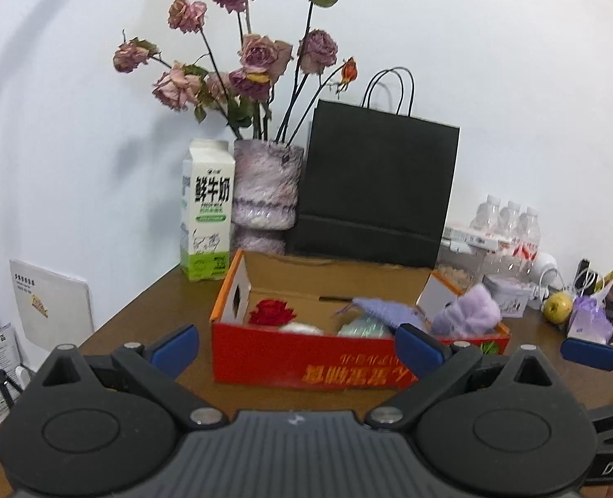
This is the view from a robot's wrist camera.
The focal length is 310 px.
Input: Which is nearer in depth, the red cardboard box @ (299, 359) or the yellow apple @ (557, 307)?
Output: The red cardboard box.
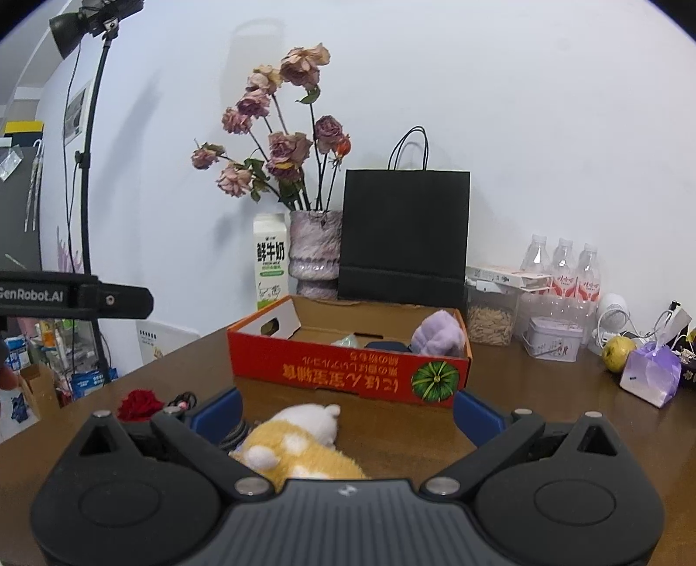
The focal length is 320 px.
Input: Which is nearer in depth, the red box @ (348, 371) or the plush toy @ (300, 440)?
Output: The plush toy.
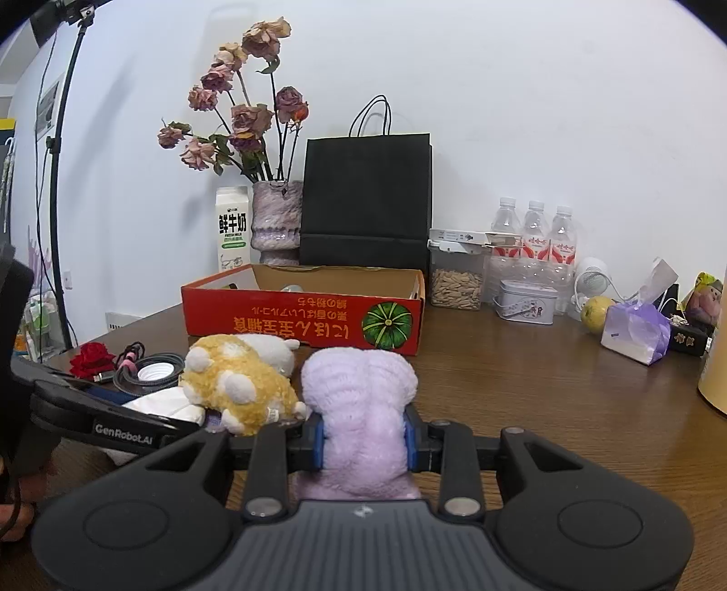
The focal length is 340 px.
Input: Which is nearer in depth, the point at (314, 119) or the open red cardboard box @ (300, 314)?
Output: The open red cardboard box @ (300, 314).
